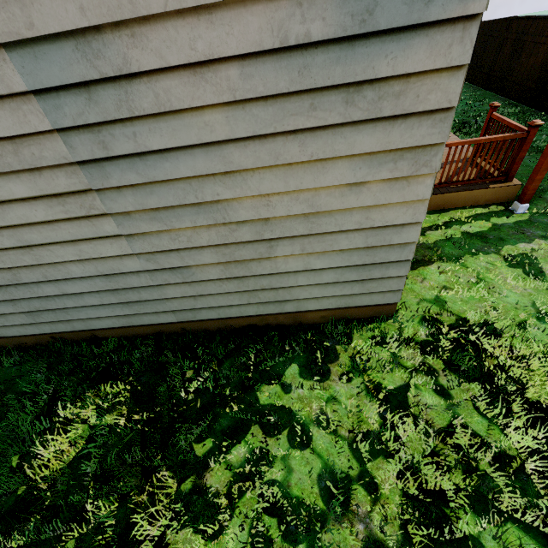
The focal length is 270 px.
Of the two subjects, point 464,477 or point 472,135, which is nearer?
point 464,477

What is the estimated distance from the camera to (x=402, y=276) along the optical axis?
324 cm

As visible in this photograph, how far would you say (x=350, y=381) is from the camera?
328cm

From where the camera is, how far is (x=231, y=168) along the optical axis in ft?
7.57

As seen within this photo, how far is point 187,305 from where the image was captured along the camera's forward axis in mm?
3580

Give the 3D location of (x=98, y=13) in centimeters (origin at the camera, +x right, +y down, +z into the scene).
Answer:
(-106, -156, 164)

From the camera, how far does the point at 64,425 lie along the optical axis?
11.0 ft

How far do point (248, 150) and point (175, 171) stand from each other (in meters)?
0.65

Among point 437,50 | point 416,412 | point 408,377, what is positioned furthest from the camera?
point 408,377

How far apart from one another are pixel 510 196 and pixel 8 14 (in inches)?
280

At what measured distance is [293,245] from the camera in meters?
2.90

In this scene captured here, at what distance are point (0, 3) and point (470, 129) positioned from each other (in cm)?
995

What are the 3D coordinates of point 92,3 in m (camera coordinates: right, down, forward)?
(-1.07, -1.59, 1.62)

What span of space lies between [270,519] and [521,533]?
6.80ft

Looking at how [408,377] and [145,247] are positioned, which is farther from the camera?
[408,377]

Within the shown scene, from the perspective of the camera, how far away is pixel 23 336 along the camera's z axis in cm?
412

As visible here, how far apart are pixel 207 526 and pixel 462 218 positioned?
19.2ft

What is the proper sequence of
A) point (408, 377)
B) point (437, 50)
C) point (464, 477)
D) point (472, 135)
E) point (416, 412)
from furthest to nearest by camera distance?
point (472, 135) → point (408, 377) → point (416, 412) → point (464, 477) → point (437, 50)

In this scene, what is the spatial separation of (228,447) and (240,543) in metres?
0.76

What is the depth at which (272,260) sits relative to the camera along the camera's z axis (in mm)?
3055

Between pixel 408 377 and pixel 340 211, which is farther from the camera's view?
pixel 408 377

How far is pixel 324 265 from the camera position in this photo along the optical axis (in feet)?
10.1

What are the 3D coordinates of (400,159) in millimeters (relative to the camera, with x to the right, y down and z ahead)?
(1049, -949, 2275)
